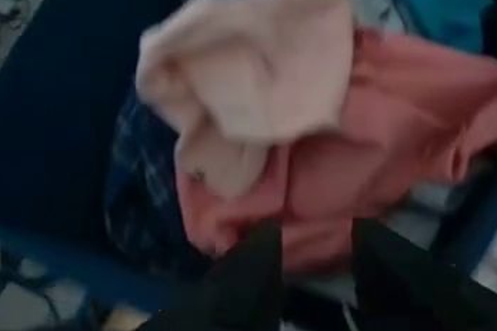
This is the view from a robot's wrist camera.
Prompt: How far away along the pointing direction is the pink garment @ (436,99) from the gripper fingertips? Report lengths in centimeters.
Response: 14 centimeters in the pointing direction.

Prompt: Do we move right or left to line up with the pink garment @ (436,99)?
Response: I'm going with right.

